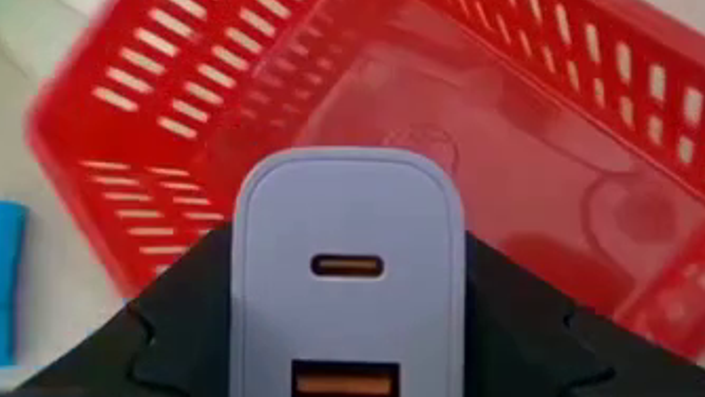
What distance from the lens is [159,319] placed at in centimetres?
7.1

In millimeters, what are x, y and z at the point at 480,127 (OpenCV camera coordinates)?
(33, -19, 181)

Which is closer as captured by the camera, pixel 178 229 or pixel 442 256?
pixel 442 256

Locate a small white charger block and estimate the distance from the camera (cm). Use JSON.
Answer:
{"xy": [349, 317], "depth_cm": 8.2}

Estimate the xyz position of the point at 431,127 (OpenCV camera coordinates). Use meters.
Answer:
(0.021, -0.019, 0.188)

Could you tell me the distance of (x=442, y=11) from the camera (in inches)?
7.46

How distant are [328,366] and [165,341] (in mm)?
22

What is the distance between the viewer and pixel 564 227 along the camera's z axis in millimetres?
168

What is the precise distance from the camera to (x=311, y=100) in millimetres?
206

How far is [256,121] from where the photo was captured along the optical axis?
21.3cm

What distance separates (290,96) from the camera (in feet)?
0.687

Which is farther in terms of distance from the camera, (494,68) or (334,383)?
(494,68)

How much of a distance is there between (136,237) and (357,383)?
0.115 meters

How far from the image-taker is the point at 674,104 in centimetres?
13.3

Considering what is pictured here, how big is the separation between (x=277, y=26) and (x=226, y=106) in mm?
30

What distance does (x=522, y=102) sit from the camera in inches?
6.96

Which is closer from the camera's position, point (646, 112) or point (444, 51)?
point (646, 112)

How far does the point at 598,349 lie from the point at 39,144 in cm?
15.9
